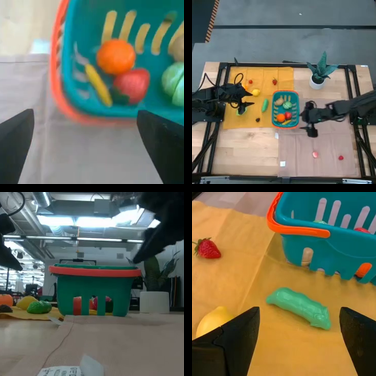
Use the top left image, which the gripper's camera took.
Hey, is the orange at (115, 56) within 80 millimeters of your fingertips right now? no
